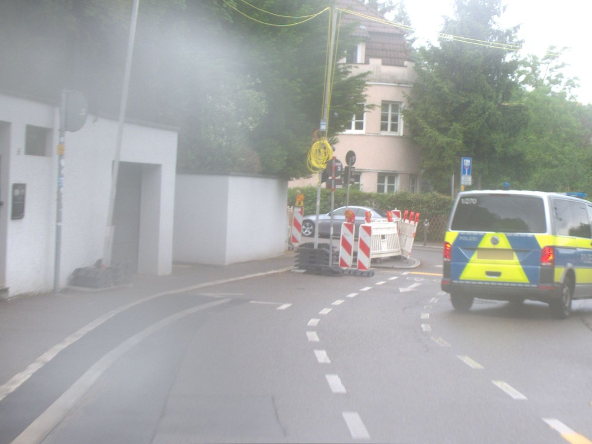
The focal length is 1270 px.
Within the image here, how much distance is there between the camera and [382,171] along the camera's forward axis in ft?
182

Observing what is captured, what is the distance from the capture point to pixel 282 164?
3098 cm

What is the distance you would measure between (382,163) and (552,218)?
36801 millimetres

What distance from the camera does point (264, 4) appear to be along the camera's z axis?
1234 inches

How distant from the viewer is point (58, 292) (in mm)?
18382

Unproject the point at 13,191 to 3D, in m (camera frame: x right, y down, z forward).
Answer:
(-3.73, -0.40, 16.69)

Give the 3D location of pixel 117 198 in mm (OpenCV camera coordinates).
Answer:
(-2967, -389, 21069)

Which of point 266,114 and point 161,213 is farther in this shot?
point 266,114

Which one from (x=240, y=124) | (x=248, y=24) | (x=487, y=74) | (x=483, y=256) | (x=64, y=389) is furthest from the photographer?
(x=487, y=74)

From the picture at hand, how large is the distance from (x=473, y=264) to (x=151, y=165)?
7.39 meters

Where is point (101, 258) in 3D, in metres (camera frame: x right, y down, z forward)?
(-3.14, 0.58, 20.46)

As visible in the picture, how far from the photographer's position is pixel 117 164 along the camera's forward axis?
21.0 meters

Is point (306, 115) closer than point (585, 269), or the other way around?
point (585, 269)

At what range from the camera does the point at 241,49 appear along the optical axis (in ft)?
98.2

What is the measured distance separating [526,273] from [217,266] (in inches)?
397

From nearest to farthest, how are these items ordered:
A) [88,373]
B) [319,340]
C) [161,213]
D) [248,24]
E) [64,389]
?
[64,389] < [88,373] < [319,340] < [161,213] < [248,24]

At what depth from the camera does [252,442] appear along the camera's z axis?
27.1ft

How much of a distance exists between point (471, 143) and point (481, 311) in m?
35.0

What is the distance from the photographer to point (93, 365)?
11295 millimetres

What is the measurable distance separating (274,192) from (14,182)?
1483cm

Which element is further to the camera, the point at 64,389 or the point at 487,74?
the point at 487,74

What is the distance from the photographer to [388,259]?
32966 millimetres

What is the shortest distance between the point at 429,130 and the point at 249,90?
84.7 feet
